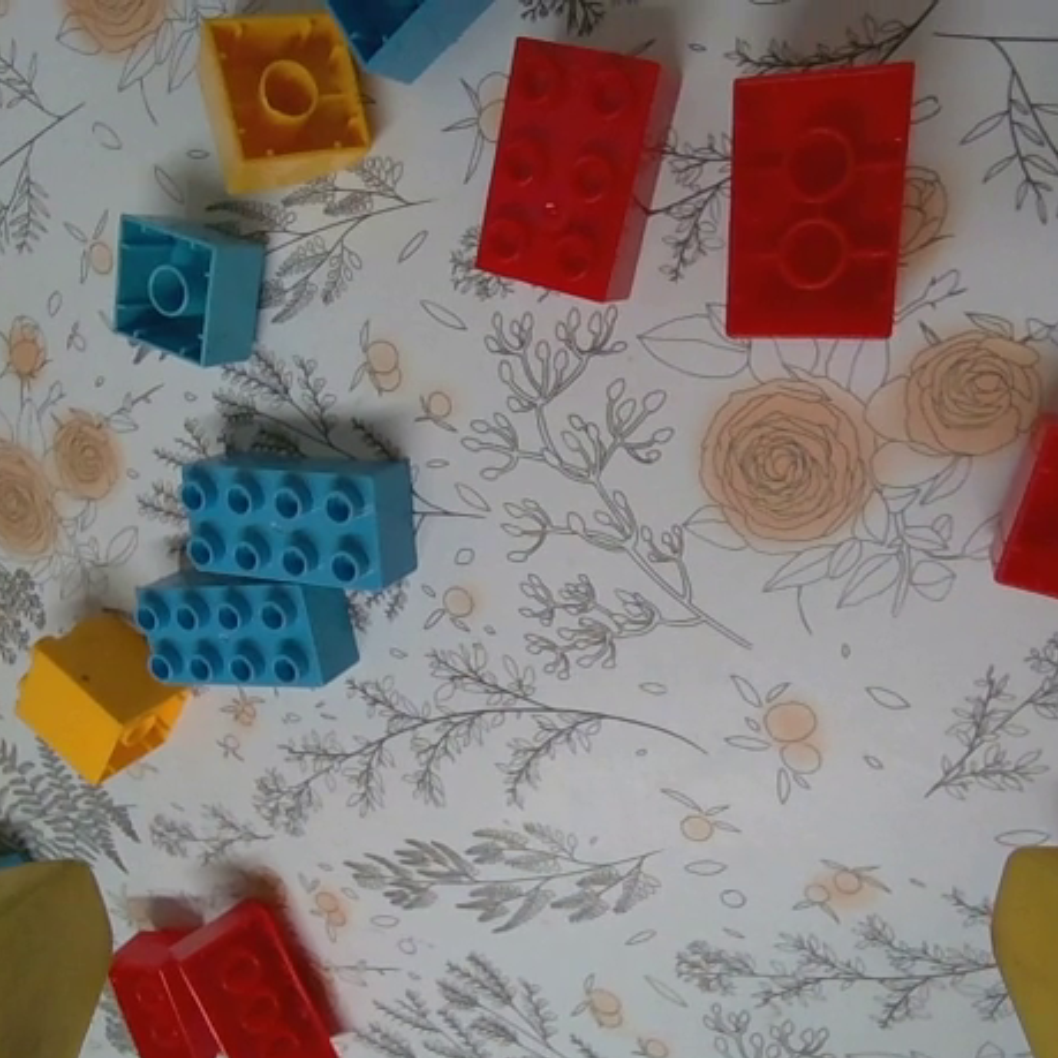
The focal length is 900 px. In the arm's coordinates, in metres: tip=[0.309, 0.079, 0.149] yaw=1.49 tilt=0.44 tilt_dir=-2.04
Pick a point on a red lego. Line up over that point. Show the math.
Red lego: pixel (817, 137)
Going straight down, the gripper lands at: (772, 554)
Offset right in the picture: about 0.008 m
Offset up in the picture: about 0.087 m
Picture right, in the arm's axes = (cos(yaw), sin(yaw)) = (cos(1.49), sin(1.49)) = (0.081, 0.997)
Picture up, in the arm's axes = (-sin(yaw), cos(yaw)) = (-0.997, 0.081)
Move = offset right * picture right + offset up * picture up = 0.008 * (0.081, 0.997) + 0.087 * (-0.997, 0.081) = (-0.086, 0.015) m
New position = tip + move = (0.309, 0.079) + (-0.086, 0.015) = (0.223, 0.094) m
Length of the move = sqrt((-0.086)^2 + 0.015^2) = 0.087 m
Lined up before moving (within 0.02 m)? 0.087 >= 0.02, so no
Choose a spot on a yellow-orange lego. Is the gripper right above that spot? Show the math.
Yellow-orange lego: pixel (95, 701)
Going straight down, the gripper lands at: (772, 554)
Offset right in the picture: about -0.196 m
Offset up in the picture: about -0.059 m
Picture right, in the arm's axes = (cos(yaw), sin(yaw)) = (cos(1.49), sin(1.49)) = (0.081, 0.997)
Picture up, in the arm's axes = (-sin(yaw), cos(yaw)) = (-0.997, 0.081)
Move = offset right * picture right + offset up * picture up = -0.196 * (0.081, 0.997) + (-0.059) * (-0.997, 0.081) = (0.043, -0.200) m
New position = tip + move = (0.309, 0.079) + (0.043, -0.200) = (0.352, -0.121) m
Length of the move = sqrt(0.043^2 + (-0.200)^2) = 0.205 m
Lined up (within 0.02 m)? 0.205 >= 0.02, so no
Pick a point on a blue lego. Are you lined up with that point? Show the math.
Blue lego: pixel (187, 277)
Going straight down, the gripper lands at: (772, 554)
Offset right in the picture: about -0.148 m
Offset up in the picture: about 0.065 m
Picture right, in the arm's axes = (cos(yaw), sin(yaw)) = (cos(1.49), sin(1.49)) = (0.081, 0.997)
Picture up, in the arm's axes = (-sin(yaw), cos(yaw)) = (-0.997, 0.081)
Move = offset right * picture right + offset up * picture up = -0.148 * (0.081, 0.997) + 0.065 * (-0.997, 0.081) = (-0.077, -0.142) m
New position = tip + move = (0.309, 0.079) + (-0.077, -0.142) = (0.232, -0.063) m
Length of the move = sqrt((-0.077)^2 + (-0.142)^2) = 0.162 m
Lined up (within 0.02 m)? 0.162 >= 0.02, so no
